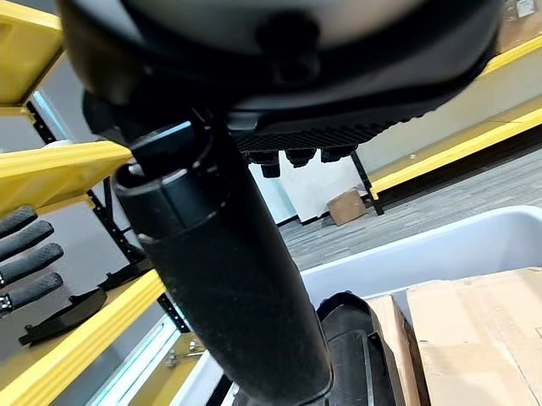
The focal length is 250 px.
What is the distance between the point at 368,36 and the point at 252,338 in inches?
3.00

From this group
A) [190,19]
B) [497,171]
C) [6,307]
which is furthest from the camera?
[497,171]

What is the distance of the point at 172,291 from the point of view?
0.219 feet

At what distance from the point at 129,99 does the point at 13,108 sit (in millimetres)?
1222

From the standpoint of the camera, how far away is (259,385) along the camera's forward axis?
0.262ft

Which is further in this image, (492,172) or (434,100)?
(492,172)

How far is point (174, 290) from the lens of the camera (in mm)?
66

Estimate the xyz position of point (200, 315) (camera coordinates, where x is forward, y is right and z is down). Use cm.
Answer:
(6.8, -1.9, 2.7)

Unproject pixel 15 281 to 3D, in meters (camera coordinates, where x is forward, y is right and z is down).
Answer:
(0.215, -0.219, 0.059)

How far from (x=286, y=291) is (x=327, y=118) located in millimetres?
49

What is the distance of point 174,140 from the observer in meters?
0.055

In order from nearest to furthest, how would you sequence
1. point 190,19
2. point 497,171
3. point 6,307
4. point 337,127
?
point 190,19, point 337,127, point 6,307, point 497,171

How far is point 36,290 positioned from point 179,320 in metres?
0.988

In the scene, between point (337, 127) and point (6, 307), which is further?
point (6, 307)

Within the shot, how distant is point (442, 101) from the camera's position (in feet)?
0.187

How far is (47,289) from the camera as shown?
21.8 cm

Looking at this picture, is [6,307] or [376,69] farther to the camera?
[6,307]

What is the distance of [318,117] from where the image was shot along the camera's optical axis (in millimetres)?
62

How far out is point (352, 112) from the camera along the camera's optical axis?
6.1 centimetres

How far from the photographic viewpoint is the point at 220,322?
6.9 cm

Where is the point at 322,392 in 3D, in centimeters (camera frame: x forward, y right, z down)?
(9.1, 1.8, 6.4)

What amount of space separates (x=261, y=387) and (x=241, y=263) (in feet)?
0.150
